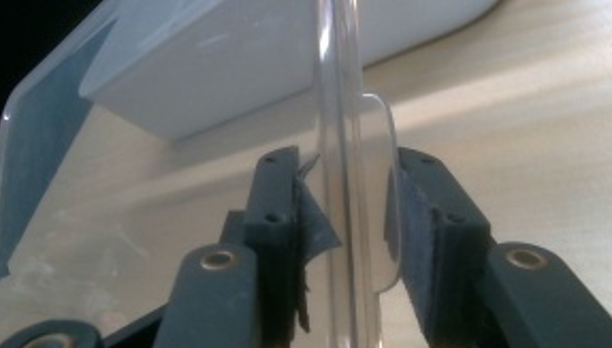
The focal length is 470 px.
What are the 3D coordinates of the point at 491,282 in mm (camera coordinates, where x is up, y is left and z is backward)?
(-15, -26, -66)

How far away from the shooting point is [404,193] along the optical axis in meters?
0.088

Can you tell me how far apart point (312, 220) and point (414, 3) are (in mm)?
161

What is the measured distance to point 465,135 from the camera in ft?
0.633

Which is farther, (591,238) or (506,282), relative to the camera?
(591,238)

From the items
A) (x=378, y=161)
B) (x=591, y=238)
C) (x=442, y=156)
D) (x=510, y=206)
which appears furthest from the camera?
(x=442, y=156)

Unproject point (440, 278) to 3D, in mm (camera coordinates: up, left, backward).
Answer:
(-16, -21, -72)

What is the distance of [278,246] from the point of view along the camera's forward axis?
0.073 metres

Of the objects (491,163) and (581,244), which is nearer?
(581,244)

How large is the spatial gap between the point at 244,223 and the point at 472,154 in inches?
5.41

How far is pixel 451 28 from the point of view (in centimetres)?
22.1

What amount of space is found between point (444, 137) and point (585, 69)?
0.058 m

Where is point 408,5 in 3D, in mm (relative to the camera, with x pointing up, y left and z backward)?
(78, -47, -212)

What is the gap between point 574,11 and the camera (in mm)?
184

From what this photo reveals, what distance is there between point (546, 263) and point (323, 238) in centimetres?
3.5

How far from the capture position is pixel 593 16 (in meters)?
0.178

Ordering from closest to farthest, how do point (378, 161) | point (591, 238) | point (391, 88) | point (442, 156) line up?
point (378, 161) < point (591, 238) < point (442, 156) < point (391, 88)

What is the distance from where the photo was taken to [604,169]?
15.1cm

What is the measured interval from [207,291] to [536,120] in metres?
0.156

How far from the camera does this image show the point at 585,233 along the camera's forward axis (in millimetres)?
147

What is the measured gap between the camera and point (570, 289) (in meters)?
0.062

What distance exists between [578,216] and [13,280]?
30.8 centimetres

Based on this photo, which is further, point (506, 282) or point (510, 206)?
point (510, 206)
